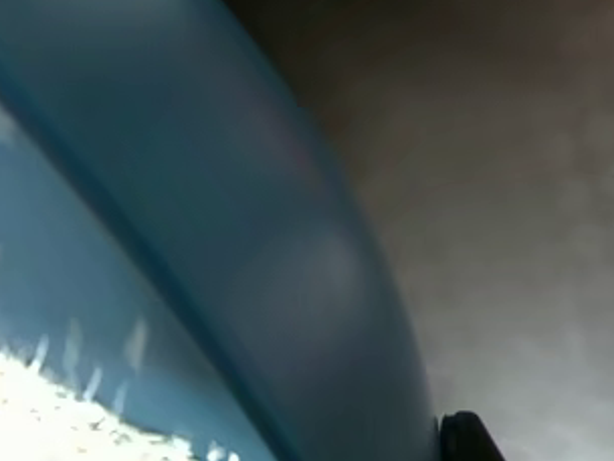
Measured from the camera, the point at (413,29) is 0.226 meters away.
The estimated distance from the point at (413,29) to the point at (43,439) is 0.165 meters.
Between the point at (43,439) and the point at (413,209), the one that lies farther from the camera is the point at (413,209).
